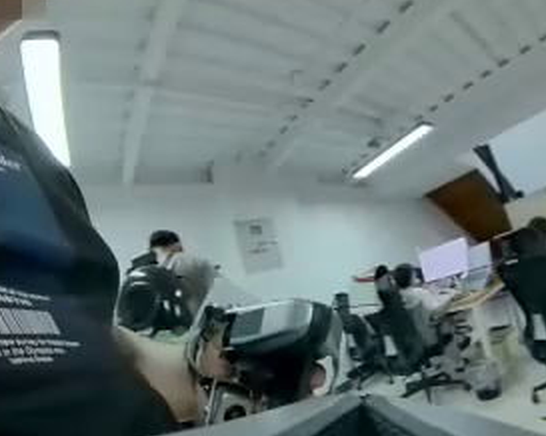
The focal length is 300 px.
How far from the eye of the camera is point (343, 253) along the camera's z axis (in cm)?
399.4

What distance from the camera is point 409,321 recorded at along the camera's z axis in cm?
199.9

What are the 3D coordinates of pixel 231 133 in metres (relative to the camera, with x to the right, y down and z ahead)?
(-0.453, -0.884, 3.224)

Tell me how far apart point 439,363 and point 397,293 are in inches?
28.05

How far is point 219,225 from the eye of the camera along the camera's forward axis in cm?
342.6

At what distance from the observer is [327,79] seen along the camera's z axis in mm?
2666

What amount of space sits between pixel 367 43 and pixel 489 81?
70.17 inches

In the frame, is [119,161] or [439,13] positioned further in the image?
[119,161]

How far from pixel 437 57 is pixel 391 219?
9.479ft

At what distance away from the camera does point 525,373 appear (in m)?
1.632

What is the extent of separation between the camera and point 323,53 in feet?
7.666

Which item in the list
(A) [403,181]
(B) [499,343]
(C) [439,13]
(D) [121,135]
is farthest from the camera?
(A) [403,181]

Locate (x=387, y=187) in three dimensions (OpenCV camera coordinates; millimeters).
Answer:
(1835, -539, 4687)

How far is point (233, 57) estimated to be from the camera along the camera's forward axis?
7.341 feet

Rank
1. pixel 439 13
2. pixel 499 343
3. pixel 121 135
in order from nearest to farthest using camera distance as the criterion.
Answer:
pixel 439 13
pixel 499 343
pixel 121 135

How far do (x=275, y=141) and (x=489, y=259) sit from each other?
2.654 m

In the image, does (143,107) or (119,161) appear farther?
(119,161)

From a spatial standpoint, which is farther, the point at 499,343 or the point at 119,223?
the point at 119,223

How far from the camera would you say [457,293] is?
2343mm

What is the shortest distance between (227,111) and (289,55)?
0.837 m

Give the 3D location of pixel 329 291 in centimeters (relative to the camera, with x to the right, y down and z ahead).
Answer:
(67.2, 90.5, 362.7)

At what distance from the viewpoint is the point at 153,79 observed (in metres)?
2.018

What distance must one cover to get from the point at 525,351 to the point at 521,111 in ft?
9.434
